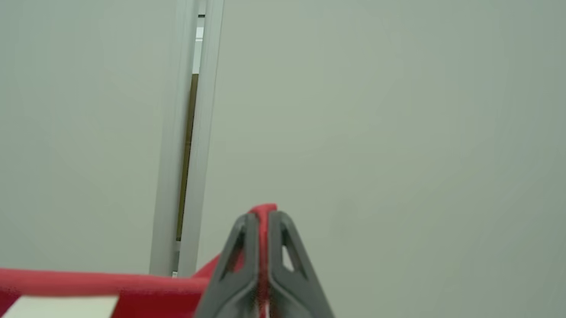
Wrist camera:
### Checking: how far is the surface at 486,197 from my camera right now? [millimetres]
~605 mm

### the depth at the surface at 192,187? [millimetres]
~626 mm

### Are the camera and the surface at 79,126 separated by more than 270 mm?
Yes

